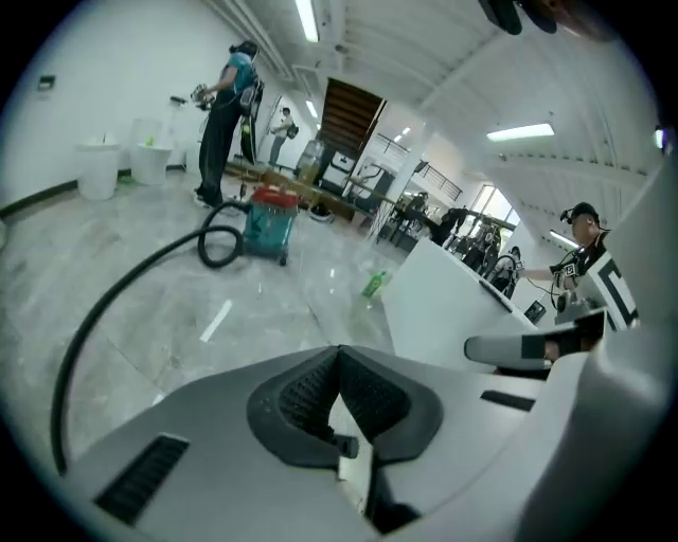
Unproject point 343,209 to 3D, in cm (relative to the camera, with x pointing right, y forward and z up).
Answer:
(10.3, 314.2, 120.6)

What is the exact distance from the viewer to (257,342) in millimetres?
570

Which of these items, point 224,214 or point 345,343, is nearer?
point 345,343

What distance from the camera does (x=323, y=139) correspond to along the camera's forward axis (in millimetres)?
3721

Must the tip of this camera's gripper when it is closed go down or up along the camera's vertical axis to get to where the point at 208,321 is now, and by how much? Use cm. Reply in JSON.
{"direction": "down", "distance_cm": 16.2}

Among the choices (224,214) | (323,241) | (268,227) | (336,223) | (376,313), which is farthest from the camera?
(336,223)

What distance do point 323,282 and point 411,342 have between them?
672 mm

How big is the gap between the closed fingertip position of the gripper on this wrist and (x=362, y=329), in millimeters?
847

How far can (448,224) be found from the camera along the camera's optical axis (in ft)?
12.30

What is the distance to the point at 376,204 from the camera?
338.7cm

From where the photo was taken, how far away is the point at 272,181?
2.90m

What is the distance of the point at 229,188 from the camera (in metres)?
1.85

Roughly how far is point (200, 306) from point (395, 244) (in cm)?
342.0

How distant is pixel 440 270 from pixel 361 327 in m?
0.55

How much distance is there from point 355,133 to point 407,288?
14.055ft

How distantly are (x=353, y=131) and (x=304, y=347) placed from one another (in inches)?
185.47

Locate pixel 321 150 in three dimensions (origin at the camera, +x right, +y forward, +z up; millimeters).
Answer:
(-418, 3384, 2869)

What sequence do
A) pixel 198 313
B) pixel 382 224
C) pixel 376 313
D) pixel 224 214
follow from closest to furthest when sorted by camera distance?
pixel 198 313, pixel 376 313, pixel 224 214, pixel 382 224

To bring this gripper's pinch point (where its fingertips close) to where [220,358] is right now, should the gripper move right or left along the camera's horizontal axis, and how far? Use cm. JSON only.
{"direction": "left", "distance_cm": 42.6}

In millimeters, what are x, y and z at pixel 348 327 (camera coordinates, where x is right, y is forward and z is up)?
(52, 856, -331)

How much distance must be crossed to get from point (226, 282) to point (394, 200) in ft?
10.71

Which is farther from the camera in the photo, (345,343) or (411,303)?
(411,303)

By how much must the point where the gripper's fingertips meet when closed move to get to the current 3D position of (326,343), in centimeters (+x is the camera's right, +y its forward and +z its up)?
(-6.4, 60.4, -30.4)

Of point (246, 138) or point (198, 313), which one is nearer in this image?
point (198, 313)

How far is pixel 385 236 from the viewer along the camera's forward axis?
344.1 cm

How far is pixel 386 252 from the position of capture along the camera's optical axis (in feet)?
8.14

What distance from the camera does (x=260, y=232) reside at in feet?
3.02
